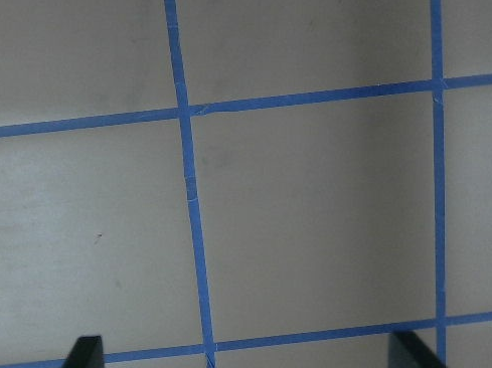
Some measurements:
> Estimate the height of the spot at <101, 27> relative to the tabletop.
0 mm
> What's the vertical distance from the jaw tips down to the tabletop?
294 mm
